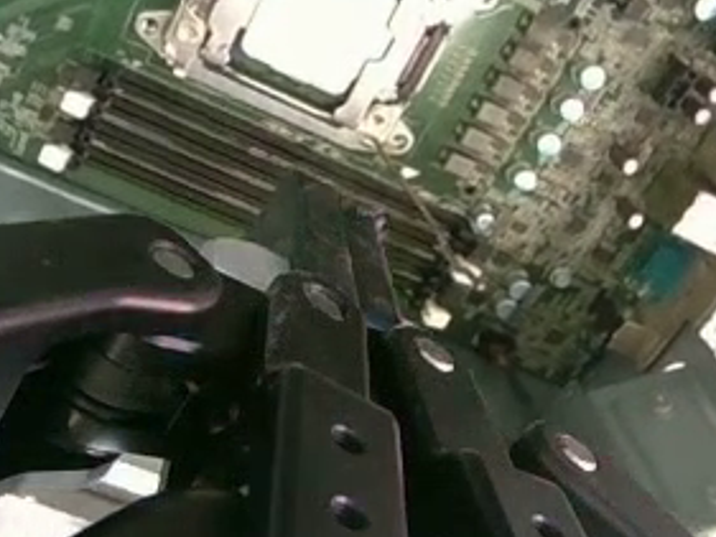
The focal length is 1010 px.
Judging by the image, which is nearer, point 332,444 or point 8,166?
point 332,444

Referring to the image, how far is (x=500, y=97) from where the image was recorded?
0.355 meters

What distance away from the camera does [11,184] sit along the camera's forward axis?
0.335m

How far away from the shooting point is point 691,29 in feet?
1.159

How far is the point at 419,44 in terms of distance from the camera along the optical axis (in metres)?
0.340

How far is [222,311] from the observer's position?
117mm

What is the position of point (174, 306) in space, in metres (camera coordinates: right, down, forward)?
(-0.020, 0.004, 0.107)

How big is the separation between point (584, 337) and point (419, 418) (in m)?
0.307

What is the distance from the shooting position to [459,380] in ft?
0.409

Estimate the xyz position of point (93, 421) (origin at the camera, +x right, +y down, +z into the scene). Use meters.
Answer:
(-0.029, 0.017, 0.106)

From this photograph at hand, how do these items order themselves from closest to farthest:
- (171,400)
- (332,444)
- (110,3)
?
(332,444), (171,400), (110,3)

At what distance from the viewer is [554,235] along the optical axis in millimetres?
386

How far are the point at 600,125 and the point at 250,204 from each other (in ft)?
0.413

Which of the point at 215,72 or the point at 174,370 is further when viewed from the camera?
the point at 215,72

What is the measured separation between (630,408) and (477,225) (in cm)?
8.2

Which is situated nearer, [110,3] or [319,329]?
[319,329]

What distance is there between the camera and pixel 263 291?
0.126m

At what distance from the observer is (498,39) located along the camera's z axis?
34.7 cm

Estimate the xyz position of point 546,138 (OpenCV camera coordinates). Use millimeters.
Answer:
(64, -45, 357)

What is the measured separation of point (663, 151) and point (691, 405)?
0.306ft

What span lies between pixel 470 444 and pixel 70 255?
46mm

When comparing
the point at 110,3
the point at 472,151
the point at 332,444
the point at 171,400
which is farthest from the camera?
the point at 472,151

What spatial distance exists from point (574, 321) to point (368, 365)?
29.0 centimetres
